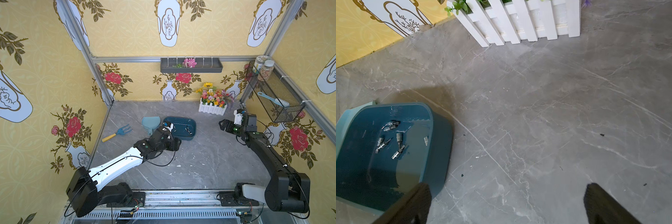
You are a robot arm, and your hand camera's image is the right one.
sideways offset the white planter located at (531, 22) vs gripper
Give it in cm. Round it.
right 4 cm
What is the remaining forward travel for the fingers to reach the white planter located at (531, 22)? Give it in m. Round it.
around 0.24 m
